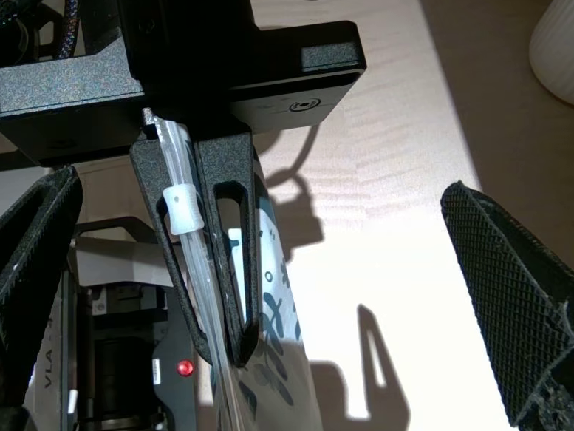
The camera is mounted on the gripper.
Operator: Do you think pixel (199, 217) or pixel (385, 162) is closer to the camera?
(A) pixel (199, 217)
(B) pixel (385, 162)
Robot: (A) pixel (199, 217)
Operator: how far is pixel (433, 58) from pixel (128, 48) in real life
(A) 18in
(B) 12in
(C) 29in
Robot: (B) 12in
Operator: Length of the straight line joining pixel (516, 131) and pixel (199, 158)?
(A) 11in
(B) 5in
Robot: (A) 11in
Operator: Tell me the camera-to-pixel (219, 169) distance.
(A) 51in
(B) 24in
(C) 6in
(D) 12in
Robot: (C) 6in
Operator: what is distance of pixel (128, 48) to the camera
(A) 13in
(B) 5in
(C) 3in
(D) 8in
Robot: (B) 5in
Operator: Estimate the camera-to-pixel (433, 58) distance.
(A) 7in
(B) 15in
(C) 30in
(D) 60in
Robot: (B) 15in
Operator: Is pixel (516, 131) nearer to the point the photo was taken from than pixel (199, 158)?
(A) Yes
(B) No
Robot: (B) No
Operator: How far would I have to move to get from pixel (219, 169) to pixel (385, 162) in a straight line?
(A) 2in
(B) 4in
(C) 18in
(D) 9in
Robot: (D) 9in
